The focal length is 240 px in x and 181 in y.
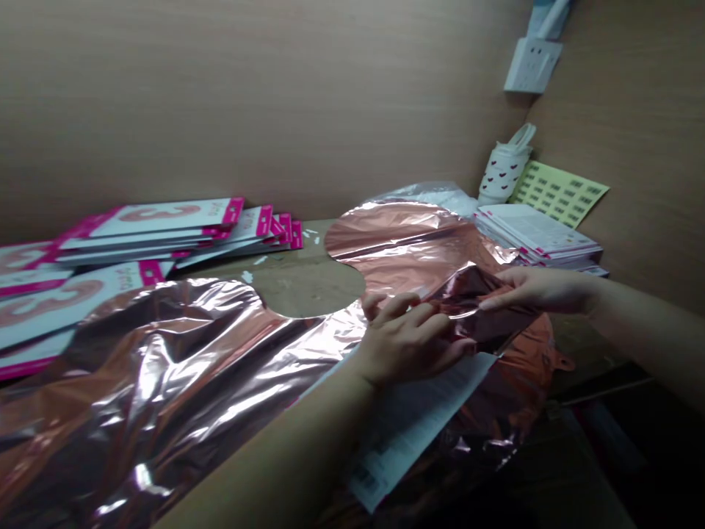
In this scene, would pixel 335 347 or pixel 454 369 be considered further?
pixel 335 347

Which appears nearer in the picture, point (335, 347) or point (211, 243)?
point (335, 347)

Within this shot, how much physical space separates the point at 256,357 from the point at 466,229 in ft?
1.552

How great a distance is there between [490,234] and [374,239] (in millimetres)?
260

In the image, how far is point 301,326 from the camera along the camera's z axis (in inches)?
14.30

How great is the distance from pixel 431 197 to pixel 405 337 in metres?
0.472

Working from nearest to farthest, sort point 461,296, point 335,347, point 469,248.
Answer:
point 461,296 → point 335,347 → point 469,248

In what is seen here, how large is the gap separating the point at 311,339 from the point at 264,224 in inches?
12.07

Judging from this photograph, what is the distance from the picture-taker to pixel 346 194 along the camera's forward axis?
609 mm

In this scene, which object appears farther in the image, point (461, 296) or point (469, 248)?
point (469, 248)

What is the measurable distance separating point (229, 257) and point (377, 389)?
0.436 metres

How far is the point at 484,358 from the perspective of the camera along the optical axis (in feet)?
0.710

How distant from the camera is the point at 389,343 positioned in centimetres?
21.2

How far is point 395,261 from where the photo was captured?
1.523 feet

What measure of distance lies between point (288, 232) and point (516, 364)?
1.669 feet

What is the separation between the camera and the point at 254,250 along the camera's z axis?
51.3cm

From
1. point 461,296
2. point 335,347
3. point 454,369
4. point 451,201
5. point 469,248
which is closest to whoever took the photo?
point 454,369

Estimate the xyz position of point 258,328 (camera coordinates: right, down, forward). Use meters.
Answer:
(-0.118, 0.114, 0.371)

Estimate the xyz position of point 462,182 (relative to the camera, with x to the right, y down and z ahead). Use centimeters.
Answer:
(28.8, -29.4, 57.2)

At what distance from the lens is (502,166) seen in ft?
1.524

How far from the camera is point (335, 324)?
1.180 ft

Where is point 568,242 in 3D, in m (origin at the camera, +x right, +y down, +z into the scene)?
(0.408, -0.057, 0.356)

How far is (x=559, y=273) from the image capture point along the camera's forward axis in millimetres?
184
